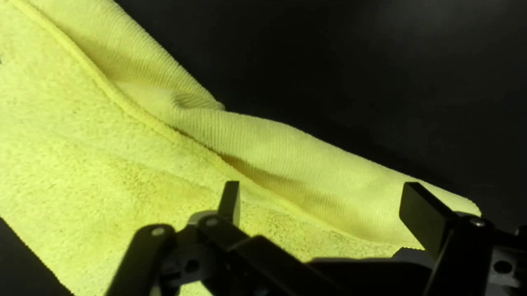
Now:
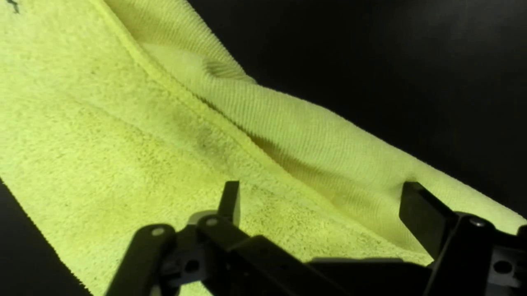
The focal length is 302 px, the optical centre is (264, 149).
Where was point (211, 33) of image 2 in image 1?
[178, 65]
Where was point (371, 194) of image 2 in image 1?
[334, 194]
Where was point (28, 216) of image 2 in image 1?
[25, 244]
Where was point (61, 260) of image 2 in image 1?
[60, 282]
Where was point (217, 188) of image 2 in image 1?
[198, 202]
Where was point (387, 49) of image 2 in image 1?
[336, 66]
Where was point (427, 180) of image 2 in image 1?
[383, 179]
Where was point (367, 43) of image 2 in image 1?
[318, 63]
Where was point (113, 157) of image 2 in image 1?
[100, 183]
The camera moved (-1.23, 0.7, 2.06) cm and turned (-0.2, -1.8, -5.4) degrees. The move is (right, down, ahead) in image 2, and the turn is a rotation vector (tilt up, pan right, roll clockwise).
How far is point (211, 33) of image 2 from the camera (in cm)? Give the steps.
Same point in image 1: (178, 65)
Lens distortion: small
Corrected for the turn = (178, 65) rotated by (0.2, 1.8, 5.4) degrees = (196, 57)
Parallax in y = 57 − 33 = 24 px
Pixels from centre = 57 − 149 = -92 px
Depth = (focal length × move down − pixels from centre × move ahead) / parallax = (302 × 0.7 − (-92) × 2.06) / 24 = (211.4 − (-189.52)) / 24 = 400.92 / 24 = 16.7 cm
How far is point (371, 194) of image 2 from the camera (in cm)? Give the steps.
Same point in image 1: (334, 194)
Lens distortion: small
Corrected for the turn = (334, 194) rotated by (0.2, 1.8, 5.4) degrees = (339, 200)
Parallax in x = 339 − 371 = -32 px
Pixels from centre = 339 − 264 = 75 px
Depth = (focal length × move right − pixels from centre × move ahead) / parallax = (302 × (-1.23) − 75 × 2.06) / (-32) = (-371.46 − 154.5) / (-32) = -525.96 / (-32) = 16.4 cm
